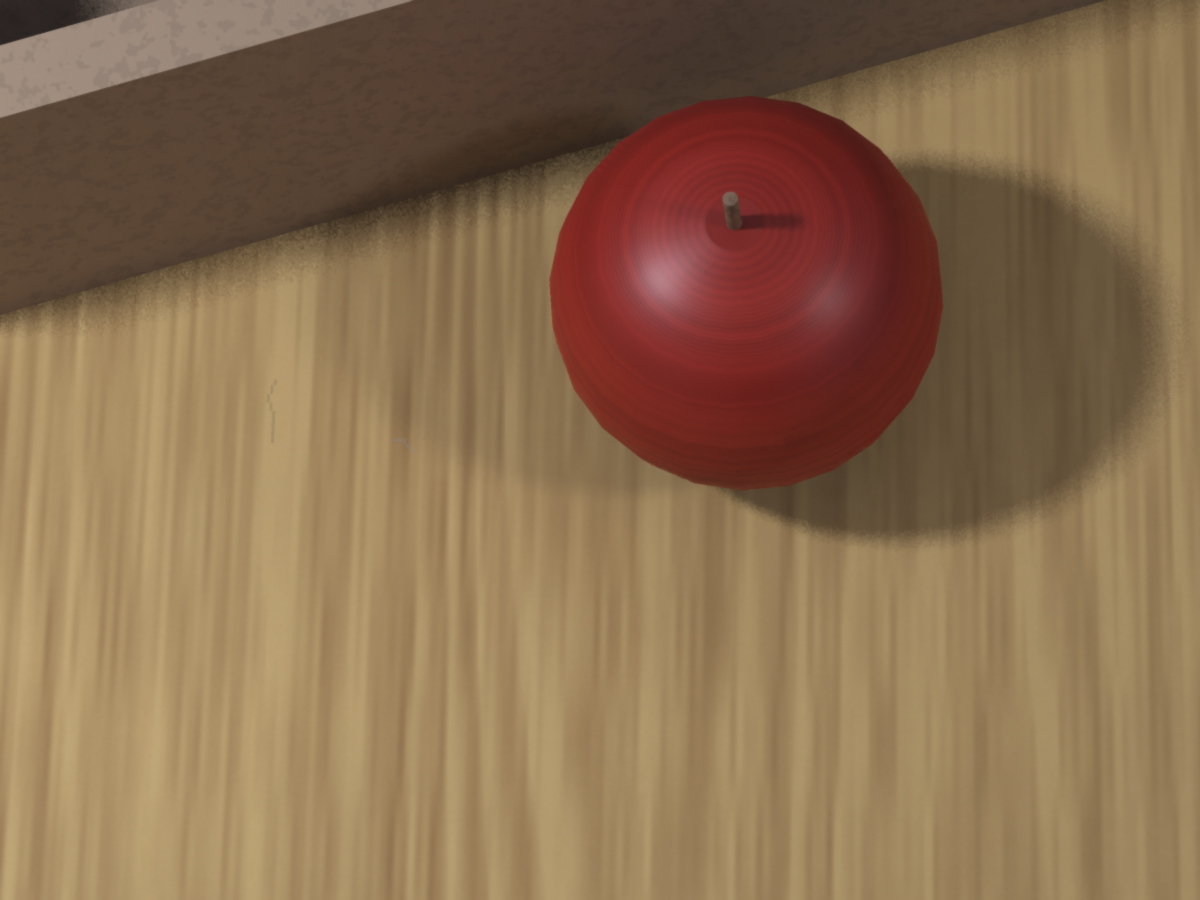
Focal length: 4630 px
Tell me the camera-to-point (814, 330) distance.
around 0.751m
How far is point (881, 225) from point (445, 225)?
around 0.098m
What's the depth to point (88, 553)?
around 0.809m
